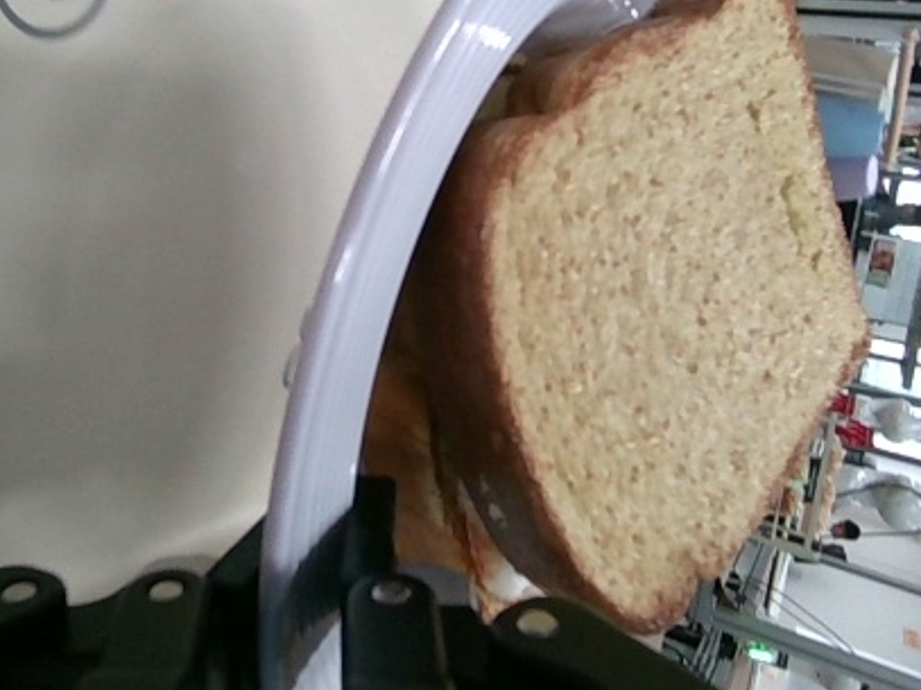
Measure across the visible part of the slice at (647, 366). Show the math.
Actual span ≈ 11.0 cm
Opposite edges: (578, 51), (696, 583)
Apparent span = √((696 − 578)² + (583 − 51)²) = 545 px
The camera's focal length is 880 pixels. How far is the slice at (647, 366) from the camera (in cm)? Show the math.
Depth = focal length × actual span ÷ apparent span = 880 × 11.0 ÷ 545 = 17.8 cm
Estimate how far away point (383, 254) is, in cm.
12.7
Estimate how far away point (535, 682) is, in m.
0.10
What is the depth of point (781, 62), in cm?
21.1
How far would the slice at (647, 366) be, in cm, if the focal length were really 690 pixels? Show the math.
Depth = focal length × actual span ÷ apparent span = 690 × 11.0 ÷ 545 = 13.9 cm
